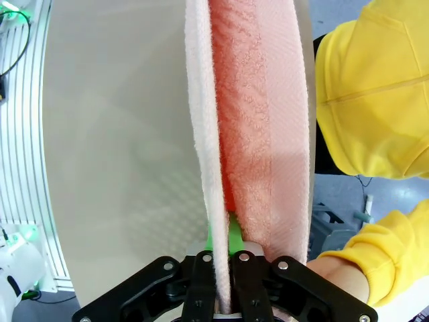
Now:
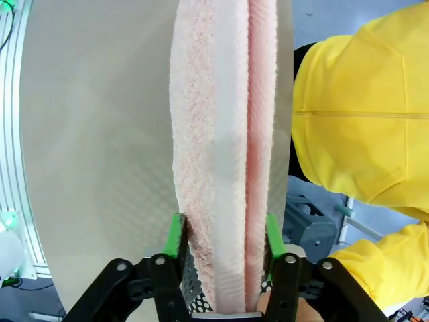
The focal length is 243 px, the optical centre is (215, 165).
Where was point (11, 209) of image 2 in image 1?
[31, 222]
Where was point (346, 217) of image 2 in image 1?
[364, 223]
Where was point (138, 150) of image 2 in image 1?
[165, 161]
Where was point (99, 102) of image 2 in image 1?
[124, 113]
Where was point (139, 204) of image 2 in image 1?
[167, 215]
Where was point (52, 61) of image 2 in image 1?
[74, 72]
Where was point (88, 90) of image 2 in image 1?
[112, 102]
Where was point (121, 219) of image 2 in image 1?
[148, 231]
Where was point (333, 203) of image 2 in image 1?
[352, 210]
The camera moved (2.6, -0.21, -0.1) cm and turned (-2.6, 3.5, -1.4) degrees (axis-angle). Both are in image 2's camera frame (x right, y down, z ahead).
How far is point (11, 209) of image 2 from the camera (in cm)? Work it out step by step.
Same point in image 1: (31, 222)
Lens distortion: too large to triangulate
Estimated depth ~ 53.0 cm
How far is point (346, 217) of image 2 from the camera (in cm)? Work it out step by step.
Same point in image 1: (364, 223)
Lens distortion: too large to triangulate
Estimated depth ~ 177.6 cm
